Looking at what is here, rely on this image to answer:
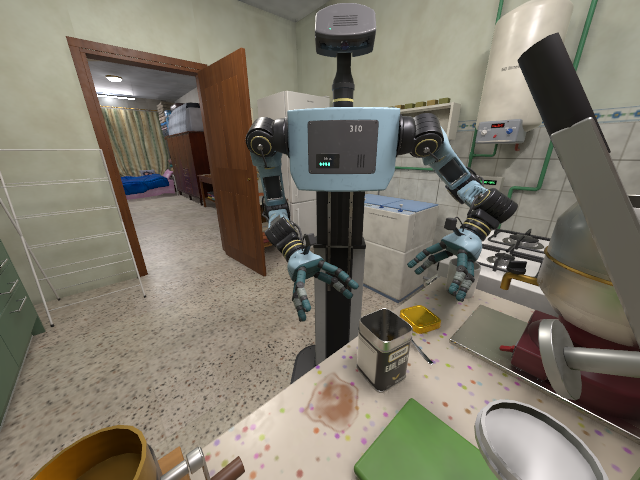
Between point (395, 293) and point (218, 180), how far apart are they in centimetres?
223.1

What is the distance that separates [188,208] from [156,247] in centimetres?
263.4

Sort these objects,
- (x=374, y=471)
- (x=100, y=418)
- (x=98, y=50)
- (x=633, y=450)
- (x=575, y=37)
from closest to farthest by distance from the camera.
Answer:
(x=374, y=471)
(x=633, y=450)
(x=100, y=418)
(x=575, y=37)
(x=98, y=50)

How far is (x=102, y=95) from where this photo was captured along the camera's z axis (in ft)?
21.561

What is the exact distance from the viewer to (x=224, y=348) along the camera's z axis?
1.663 m

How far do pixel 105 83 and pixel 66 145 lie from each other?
537.5 centimetres

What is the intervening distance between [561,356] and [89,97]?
3108 mm

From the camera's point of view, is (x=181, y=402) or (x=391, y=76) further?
(x=391, y=76)

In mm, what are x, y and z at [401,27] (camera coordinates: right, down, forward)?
(710, -1851, 2115)

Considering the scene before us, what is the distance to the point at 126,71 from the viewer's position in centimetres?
480.2

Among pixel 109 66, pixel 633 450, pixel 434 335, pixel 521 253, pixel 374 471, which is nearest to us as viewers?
pixel 374 471

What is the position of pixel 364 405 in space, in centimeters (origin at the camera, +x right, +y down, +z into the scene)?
(7.5, 28.0, 41.1)

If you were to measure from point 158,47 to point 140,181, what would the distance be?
584.3cm

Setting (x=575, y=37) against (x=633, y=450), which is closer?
(x=633, y=450)

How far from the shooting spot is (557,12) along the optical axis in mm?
1252

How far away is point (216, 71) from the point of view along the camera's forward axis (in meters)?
2.214

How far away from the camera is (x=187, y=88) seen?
20.119 feet

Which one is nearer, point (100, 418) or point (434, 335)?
point (434, 335)

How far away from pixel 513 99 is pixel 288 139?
58.69 inches

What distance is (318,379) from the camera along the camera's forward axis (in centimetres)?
45.9

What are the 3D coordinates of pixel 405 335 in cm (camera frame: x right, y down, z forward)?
(14.5, 16.2, 41.2)

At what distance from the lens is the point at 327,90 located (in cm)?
290.2

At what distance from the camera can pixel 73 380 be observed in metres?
1.439
